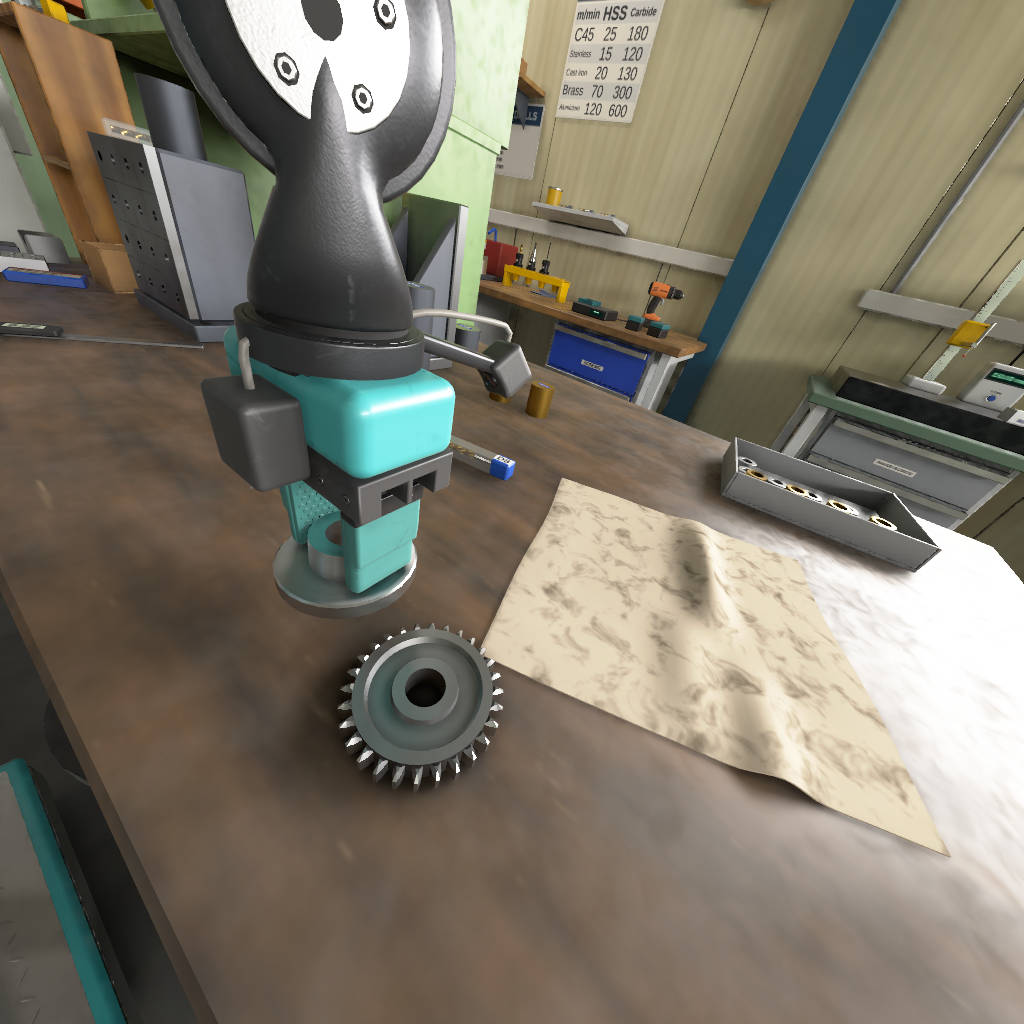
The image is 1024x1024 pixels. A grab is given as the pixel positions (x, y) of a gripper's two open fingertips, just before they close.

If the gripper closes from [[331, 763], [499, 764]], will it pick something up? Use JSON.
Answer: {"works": true}

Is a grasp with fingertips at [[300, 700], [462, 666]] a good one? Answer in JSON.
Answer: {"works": false, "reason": "finger_hits_object"}

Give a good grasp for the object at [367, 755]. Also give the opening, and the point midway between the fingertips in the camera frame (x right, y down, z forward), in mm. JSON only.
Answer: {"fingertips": [[334, 762], [426, 624]], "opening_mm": 90, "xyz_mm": [-73, 100, 216]}

